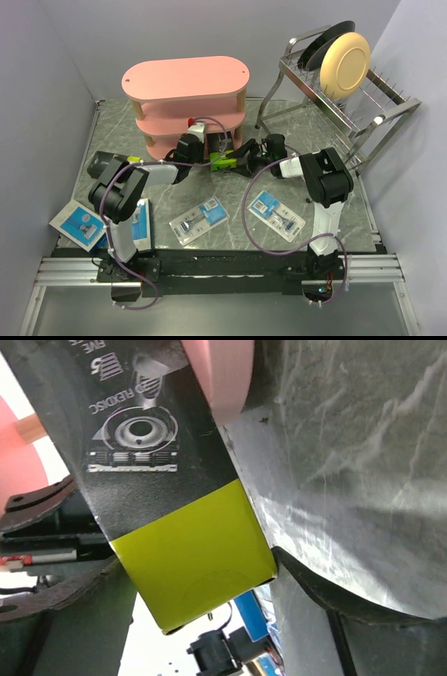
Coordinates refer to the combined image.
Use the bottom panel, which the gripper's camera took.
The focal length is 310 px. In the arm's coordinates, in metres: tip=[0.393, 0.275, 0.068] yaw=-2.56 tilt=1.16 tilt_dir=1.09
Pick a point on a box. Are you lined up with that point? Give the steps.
Box: at (184, 551)
Going straight down, the gripper lands at: (301, 504)
Gap right in the image ≈ 0.000 m
Gap up in the image ≈ 0.031 m, after correcting for the viewing angle (in raw pixels, the point is below the landing spot)
Image right, in the arm's axes = (cos(yaw), sin(yaw)) = (cos(-2.56), sin(-2.56)) = (-0.836, -0.549)
Image up, in the arm's axes = (-sin(yaw), cos(yaw)) = (0.549, -0.836)
Move = gap right × image right + gap up × image up = 0.000 × (-0.836, -0.549) + 0.031 × (0.549, -0.836) = (0.017, -0.026) m
Goal = tip + move = (0.393, 0.275) + (0.017, -0.026) = (0.410, 0.249) m
Distance to move = √(0.017² + (-0.026)²) = 0.031 m
Lined up (within 0.02 m)? 0.031 ≥ 0.02, so no
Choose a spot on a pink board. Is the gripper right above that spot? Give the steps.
Pink board: at (220, 365)
Going straight down, the gripper lands at: (301, 504)
Gap right in the image ≈ -0.040 m
Gap up in the image ≈ 0.070 m
Image right, in the arm's axes = (cos(yaw), sin(yaw)) = (cos(-2.56), sin(-2.56)) = (-0.836, -0.549)
Image up, in the arm's axes = (-sin(yaw), cos(yaw)) = (0.549, -0.836)
Move = gap right × image right + gap up × image up = -0.040 × (-0.836, -0.549) + 0.070 × (0.549, -0.836) = (0.072, -0.037) m
Goal = tip + move = (0.393, 0.275) + (0.072, -0.037) = (0.465, 0.238) m
Distance to move = √(0.072² + (-0.037)²) = 0.081 m
Lined up (within 0.02 m)? 0.081 ≥ 0.02, so no
